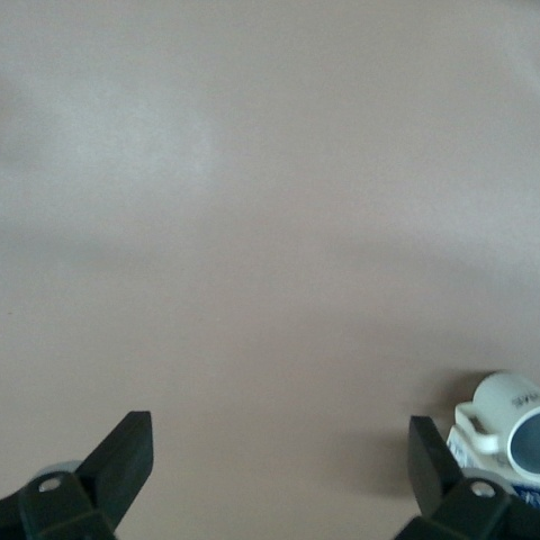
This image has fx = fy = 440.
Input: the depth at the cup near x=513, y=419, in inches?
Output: 17.7 inches
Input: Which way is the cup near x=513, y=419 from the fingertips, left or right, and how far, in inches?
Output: 8.8 inches right
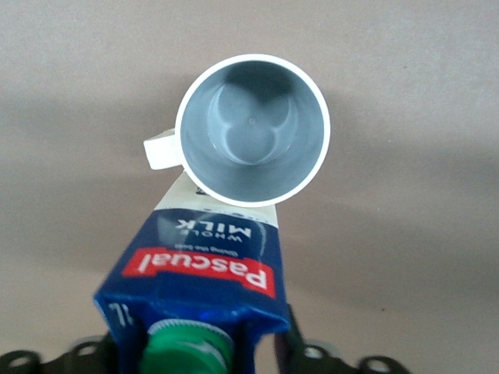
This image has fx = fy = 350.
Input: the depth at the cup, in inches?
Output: 11.0 inches
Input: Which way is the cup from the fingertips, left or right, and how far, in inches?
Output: 1.0 inches right
